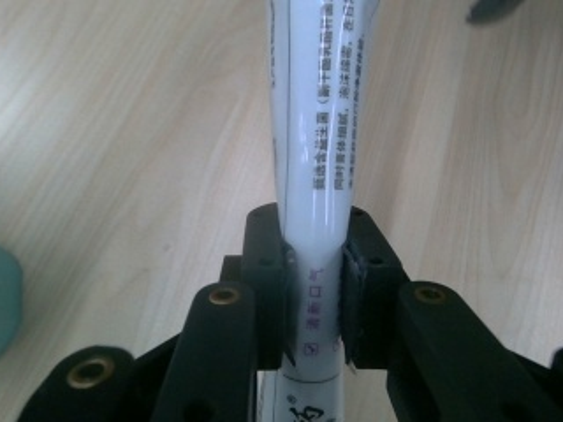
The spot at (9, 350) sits 0.18 m from the camera.
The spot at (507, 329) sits 0.18 m from the camera.
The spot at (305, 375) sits 0.09 m from the camera.
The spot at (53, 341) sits 0.18 m from the camera.
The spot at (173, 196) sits 0.21 m from the camera.
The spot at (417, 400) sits 0.07 m from the camera.
